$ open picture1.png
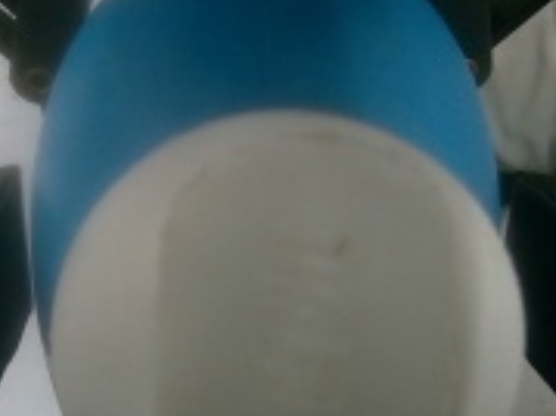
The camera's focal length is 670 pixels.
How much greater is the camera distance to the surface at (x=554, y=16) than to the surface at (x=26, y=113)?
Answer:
Depth difference is 135 millimetres.
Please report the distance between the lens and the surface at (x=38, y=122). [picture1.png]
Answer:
326 millimetres, roughly.
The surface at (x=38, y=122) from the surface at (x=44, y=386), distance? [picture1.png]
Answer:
Straight line: 136 millimetres.
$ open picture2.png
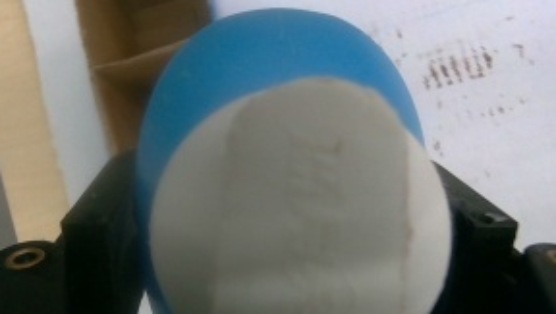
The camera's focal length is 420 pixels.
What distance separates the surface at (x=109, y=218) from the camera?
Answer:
71 millimetres or so.
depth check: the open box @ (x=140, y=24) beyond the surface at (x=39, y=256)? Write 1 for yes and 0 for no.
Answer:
1
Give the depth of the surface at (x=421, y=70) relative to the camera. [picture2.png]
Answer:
Close to 465 millimetres.
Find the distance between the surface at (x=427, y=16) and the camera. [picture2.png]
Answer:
465 millimetres, roughly.
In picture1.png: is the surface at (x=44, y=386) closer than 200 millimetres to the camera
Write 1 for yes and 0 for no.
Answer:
0
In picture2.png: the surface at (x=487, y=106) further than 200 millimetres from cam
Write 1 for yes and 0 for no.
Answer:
1
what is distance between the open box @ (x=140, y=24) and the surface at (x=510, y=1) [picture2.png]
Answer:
I get 393 millimetres.
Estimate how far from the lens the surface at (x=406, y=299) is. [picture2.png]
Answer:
Depth: 69 millimetres.
